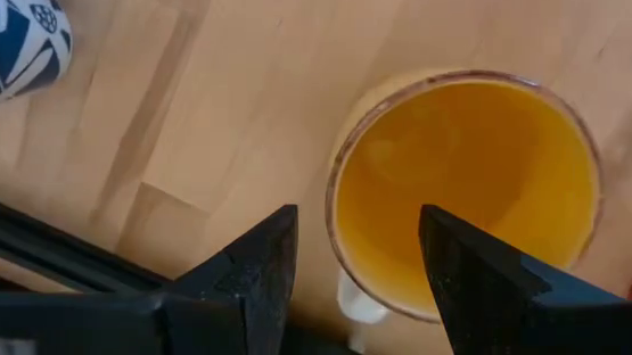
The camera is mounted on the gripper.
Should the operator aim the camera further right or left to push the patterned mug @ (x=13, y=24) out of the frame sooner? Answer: Right
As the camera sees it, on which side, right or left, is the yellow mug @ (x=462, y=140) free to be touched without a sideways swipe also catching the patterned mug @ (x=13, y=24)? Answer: Right
